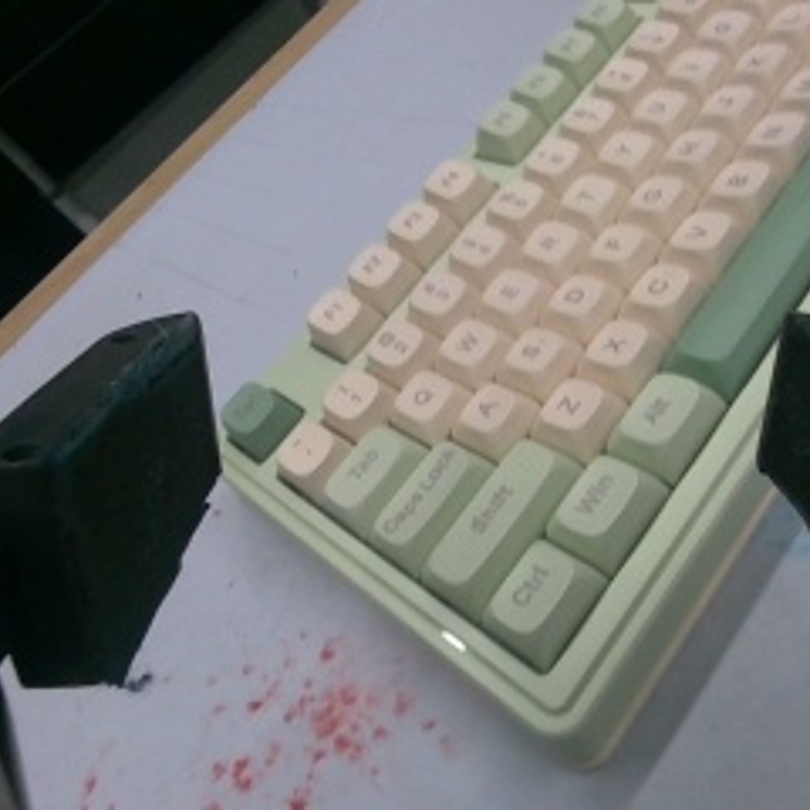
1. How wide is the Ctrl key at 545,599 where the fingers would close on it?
16 mm
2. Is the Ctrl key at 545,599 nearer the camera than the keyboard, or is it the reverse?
the Ctrl key
